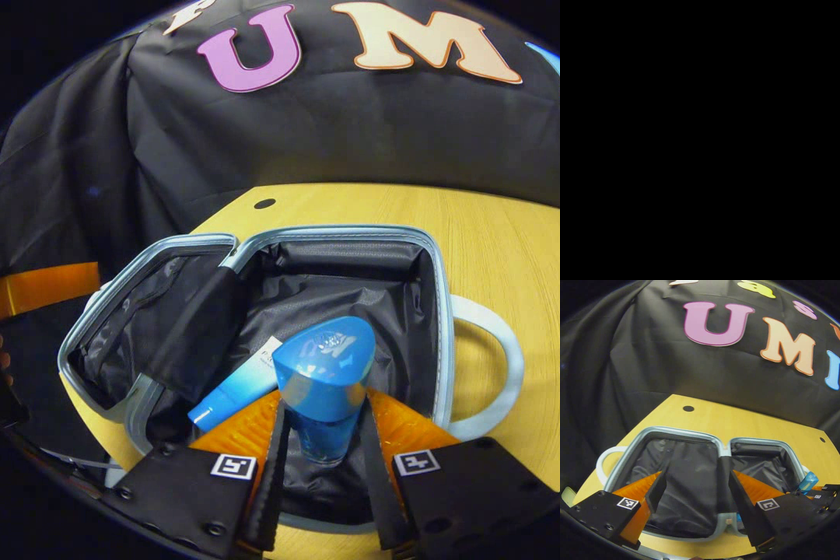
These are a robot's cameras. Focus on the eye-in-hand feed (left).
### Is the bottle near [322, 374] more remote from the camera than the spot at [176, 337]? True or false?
false

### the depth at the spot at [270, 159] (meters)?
about 0.602 m

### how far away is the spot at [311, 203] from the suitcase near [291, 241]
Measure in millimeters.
about 262 mm

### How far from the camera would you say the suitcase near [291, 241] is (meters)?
about 0.322 m

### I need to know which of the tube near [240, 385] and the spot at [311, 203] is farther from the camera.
the spot at [311, 203]

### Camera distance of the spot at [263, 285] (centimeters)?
about 35.5 cm

